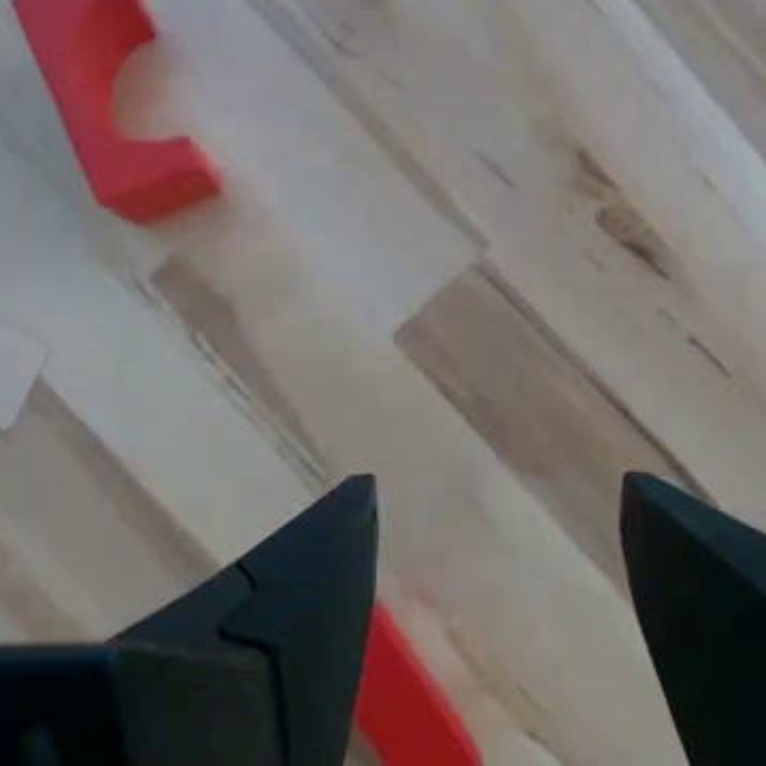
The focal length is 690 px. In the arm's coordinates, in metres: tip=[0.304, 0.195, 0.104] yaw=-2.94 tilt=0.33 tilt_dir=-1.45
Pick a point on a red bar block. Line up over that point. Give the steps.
Red bar block: at (411, 724)
Spot straight below the gripper: (464, 432)
Gap right in the picture ≈ -0.016 m
Gap up in the picture ≈ -0.090 m
Picture right, in the arm's axes = (cos(yaw), sin(yaw)) = (cos(-2.94), sin(-2.94)) = (-0.980, -0.200)
Picture up, in the arm's axes = (-sin(yaw), cos(yaw)) = (0.200, -0.980)
Move = gap right · picture right + gap up · picture up = -0.016 · (-0.980, -0.200) + (-0.090) · (0.200, -0.980) = (-0.002, 0.091) m
Target = tip + move = (0.304, 0.195) + (-0.002, 0.091) = (0.302, 0.286) m
Distance to move = √((-0.002)² + 0.091²) = 0.091 m
Lined up to begin with (within 0.02 m)? 0.091 ≥ 0.02, so no
